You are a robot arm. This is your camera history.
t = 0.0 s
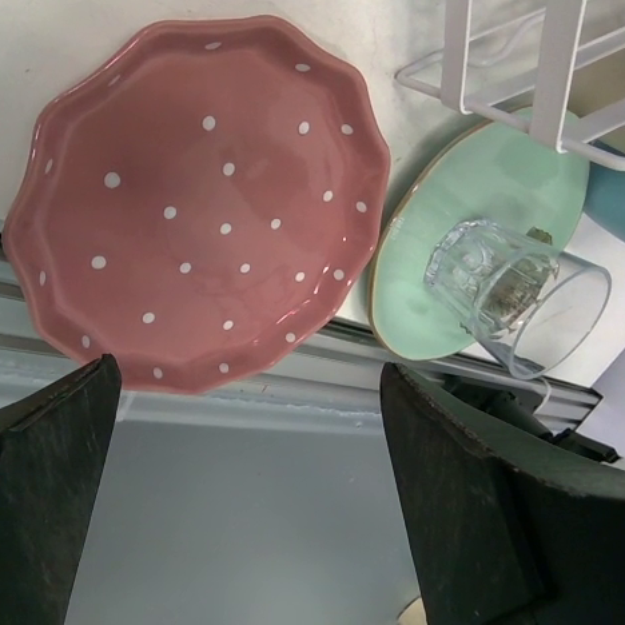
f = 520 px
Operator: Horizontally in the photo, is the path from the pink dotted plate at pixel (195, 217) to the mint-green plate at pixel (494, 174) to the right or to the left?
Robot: right
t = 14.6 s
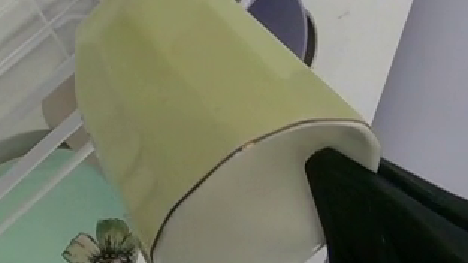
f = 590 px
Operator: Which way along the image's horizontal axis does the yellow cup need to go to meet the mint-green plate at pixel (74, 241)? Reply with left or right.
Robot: left
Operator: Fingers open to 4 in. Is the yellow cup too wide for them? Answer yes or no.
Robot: No
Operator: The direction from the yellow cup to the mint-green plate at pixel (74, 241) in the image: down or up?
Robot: down
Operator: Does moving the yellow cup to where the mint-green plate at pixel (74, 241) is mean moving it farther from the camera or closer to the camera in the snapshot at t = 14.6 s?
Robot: farther
